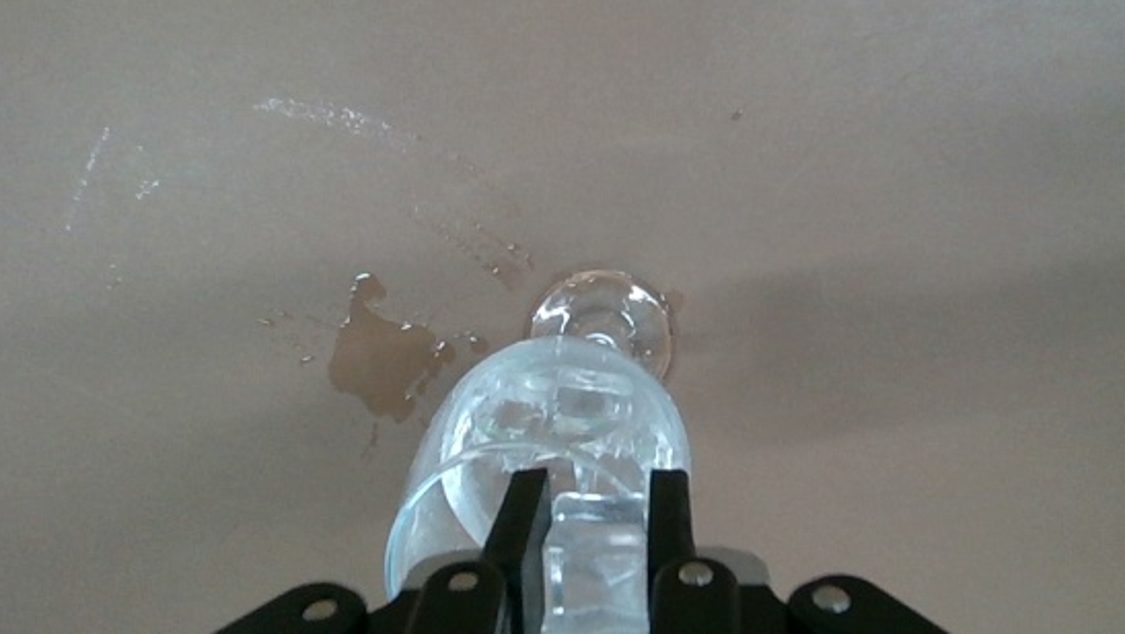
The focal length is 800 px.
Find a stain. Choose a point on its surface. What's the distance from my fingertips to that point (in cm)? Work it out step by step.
Where the fingertips would meet: pixel (598, 513), depth: about 16.4 cm
Stain: pixel (389, 363), depth: about 37.6 cm
Ahead = object depth - fingertip depth = 37.6 - 16.4 = 21.2 cm
Right of the fingertips: about -11.3 cm
Down from the fingertips: about 0.6 cm
Total distance = sqrt(ahead^2 + right^2 + down^2) = sqrt(21.2^2 + (-11.3)^2 + 0.6^2) = 24.0 cm
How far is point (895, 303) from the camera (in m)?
0.37
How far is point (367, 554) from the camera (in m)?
0.39
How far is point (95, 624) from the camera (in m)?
0.40
